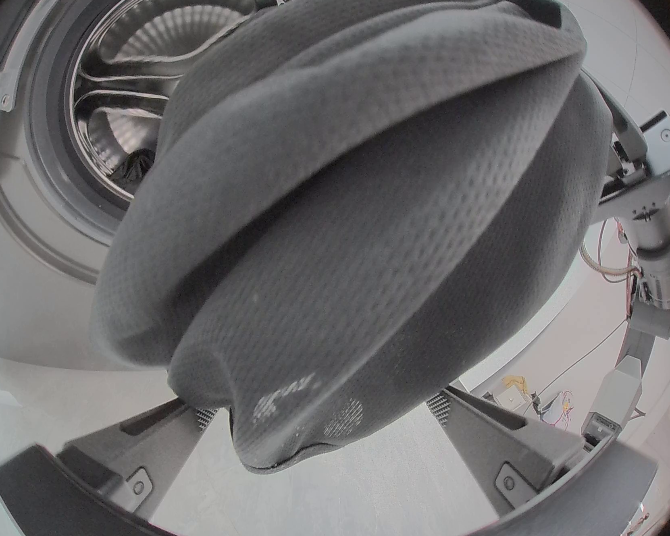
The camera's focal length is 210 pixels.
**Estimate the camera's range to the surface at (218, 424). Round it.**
32cm.

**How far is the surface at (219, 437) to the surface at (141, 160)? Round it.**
53cm.

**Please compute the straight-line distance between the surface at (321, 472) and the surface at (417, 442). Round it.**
54cm.

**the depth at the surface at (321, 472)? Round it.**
36cm.

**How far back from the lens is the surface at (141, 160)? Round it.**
24cm.

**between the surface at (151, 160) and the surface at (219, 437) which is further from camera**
The surface at (219, 437).

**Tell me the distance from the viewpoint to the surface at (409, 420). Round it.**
76cm.

